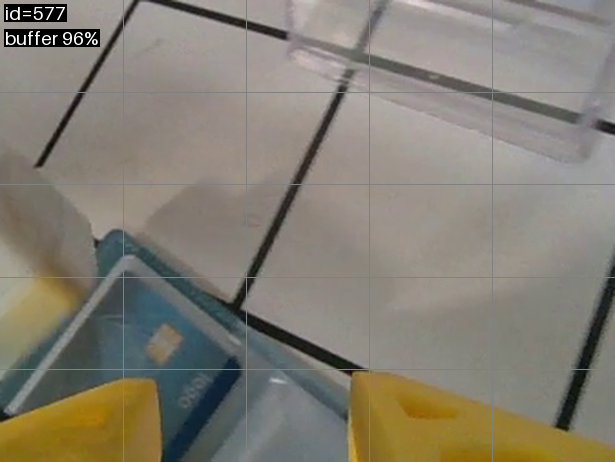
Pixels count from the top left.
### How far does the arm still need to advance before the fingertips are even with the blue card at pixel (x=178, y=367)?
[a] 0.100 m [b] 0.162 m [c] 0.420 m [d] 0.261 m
a

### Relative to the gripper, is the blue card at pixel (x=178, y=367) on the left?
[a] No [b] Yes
b

